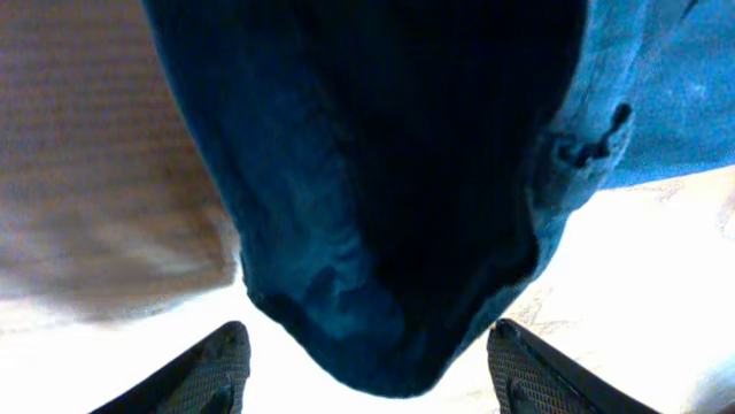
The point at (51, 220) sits 90 millimeters from the camera.
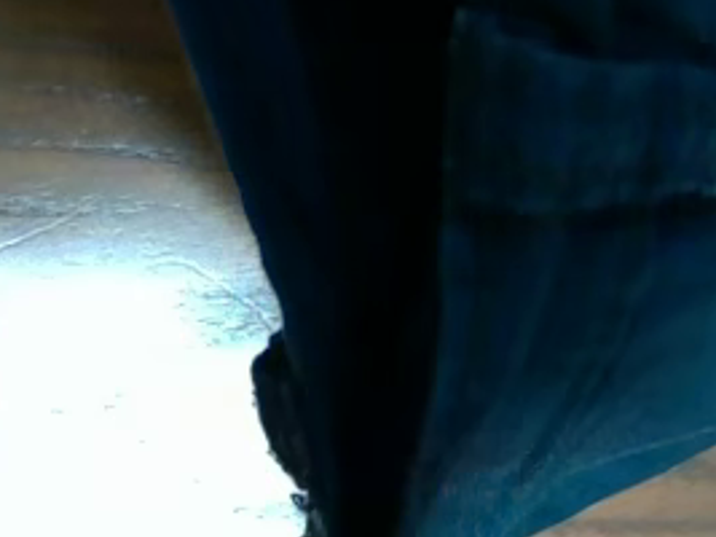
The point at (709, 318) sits 185 millimeters from the camera.
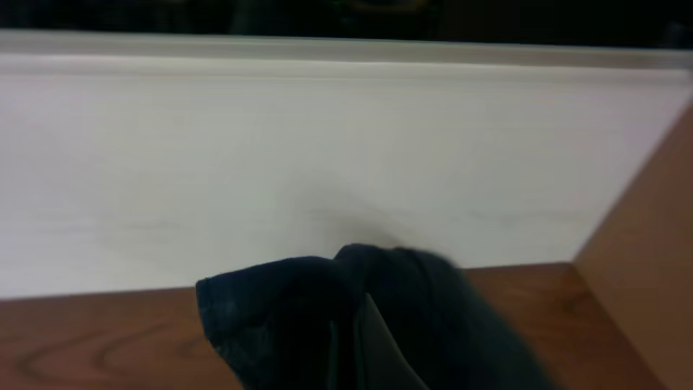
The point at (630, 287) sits 559 millimeters from the camera.
